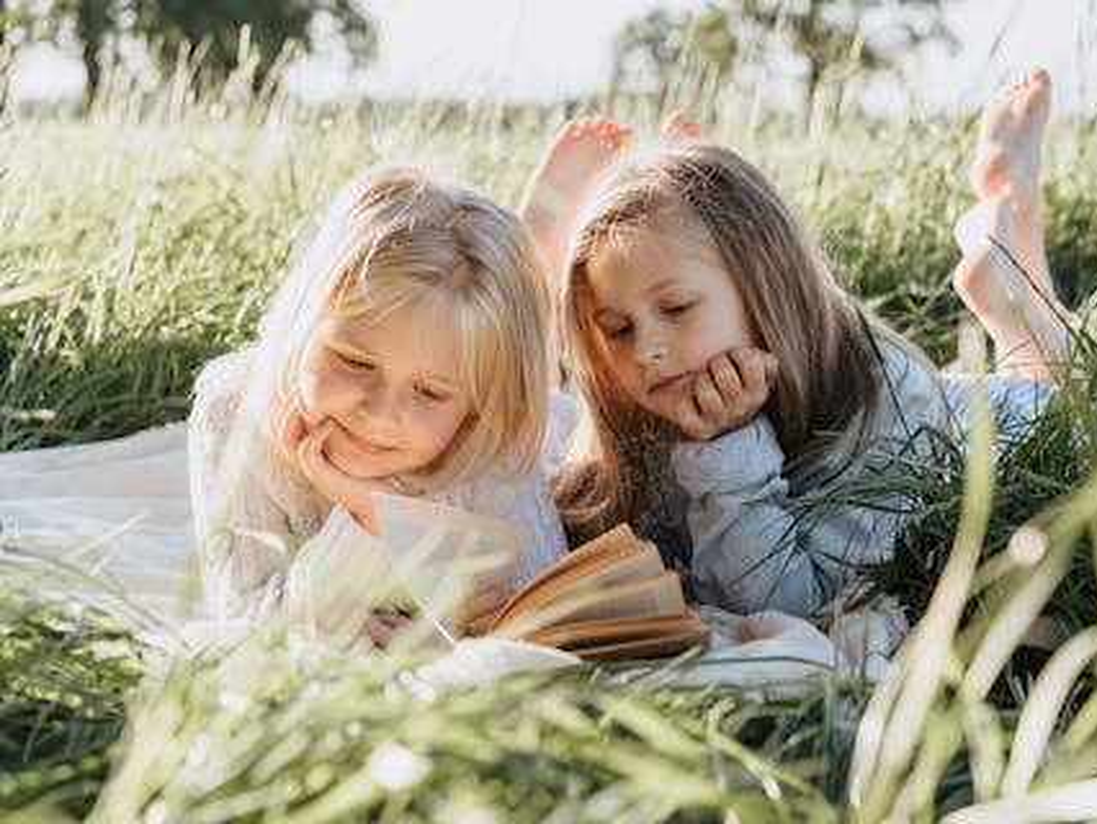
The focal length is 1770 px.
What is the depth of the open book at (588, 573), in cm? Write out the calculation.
Opposite edges: (462, 635), (649, 542)
Real span ≈ 23.3 cm
Span in pixels = √((649 − 462)² + (635 − 542)²) = 209 px
Depth = focal length × real span ÷ span in pixels = 1770 × 23.3 ÷ 209 = 197.3 cm
